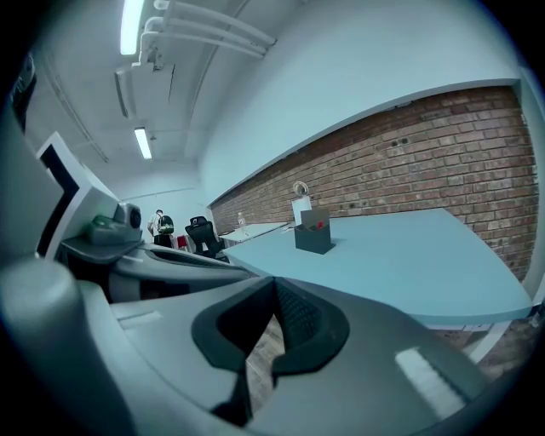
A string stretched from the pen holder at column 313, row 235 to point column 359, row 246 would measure 17.3 centimetres.
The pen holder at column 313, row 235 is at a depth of 46.5 centimetres.
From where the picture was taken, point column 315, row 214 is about 51.0 centimetres away.
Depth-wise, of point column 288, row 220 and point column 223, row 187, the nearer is point column 288, row 220.
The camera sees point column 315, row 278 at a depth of 31.4 centimetres.
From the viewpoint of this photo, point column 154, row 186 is 295.6 centimetres away.
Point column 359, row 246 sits 40.4 centimetres from the camera.
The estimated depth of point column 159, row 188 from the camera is 304.1 centimetres.
